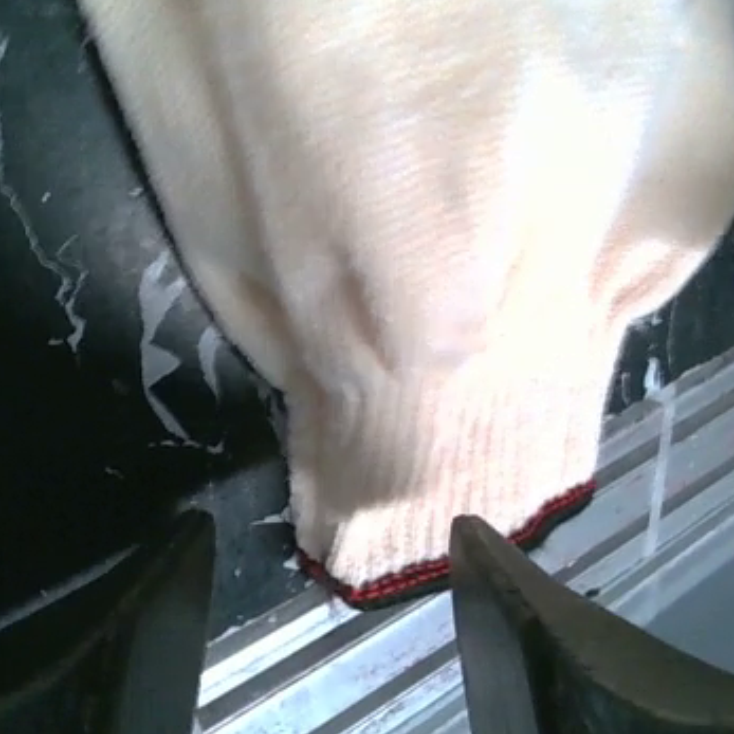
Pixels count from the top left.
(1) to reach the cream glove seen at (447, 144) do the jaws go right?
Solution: yes
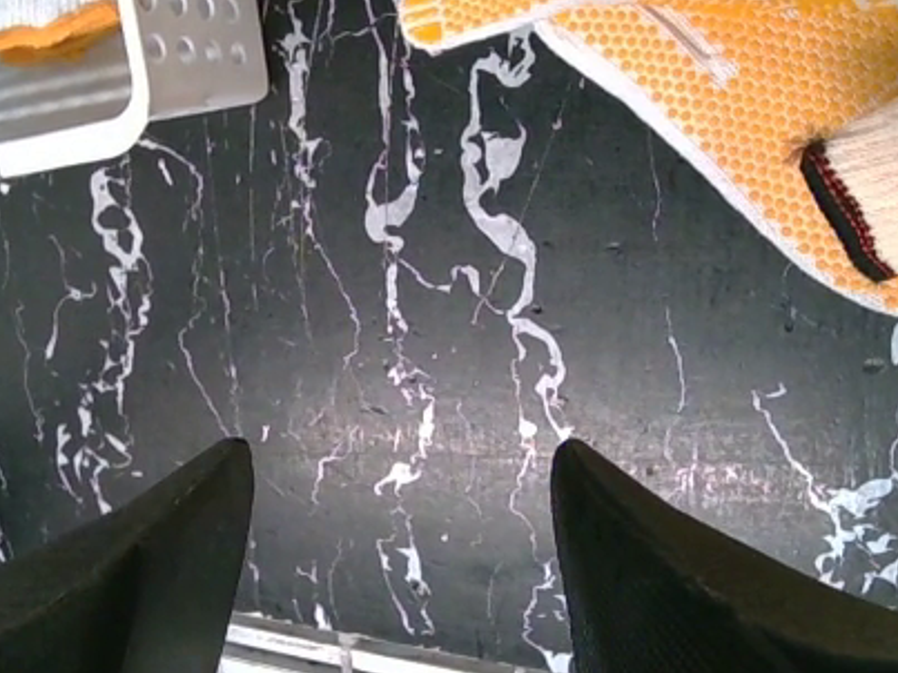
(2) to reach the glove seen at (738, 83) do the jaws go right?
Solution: yes
